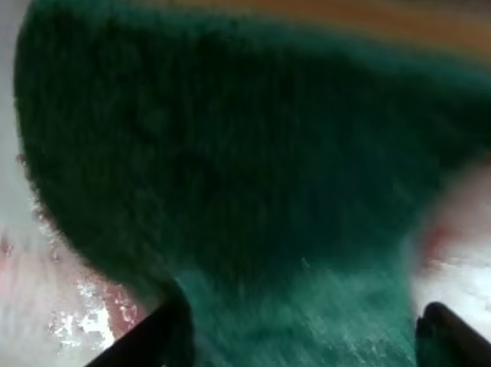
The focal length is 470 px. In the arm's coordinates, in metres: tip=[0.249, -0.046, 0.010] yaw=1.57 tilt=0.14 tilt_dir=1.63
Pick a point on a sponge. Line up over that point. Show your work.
Sponge: pixel (274, 146)
Spot straight below the gripper: (299, 326)
Error right in the image ~ -0.005 m
Error up in the image ~ 0.044 m
Image right, in the arm's axes = (cos(yaw), sin(yaw)) = (cos(1.57), sin(1.57)) = (0.001, 1.000)
Image up, in the arm's axes = (-sin(yaw), cos(yaw)) = (-1.000, 0.001)
Move = error right * image right + error up * image up = -0.005 * (0.001, 1.000) + 0.044 * (-1.000, 0.001) = (-0.044, -0.005) m
Target = tip + move = (0.249, -0.046) + (-0.044, -0.005) = (0.205, -0.051) m
Distance to move = sqrt((-0.044)**2 + (-0.005)**2) = 0.044 m
Lined up to begin with (within 0.02 m)? 0.044 >= 0.02, so no
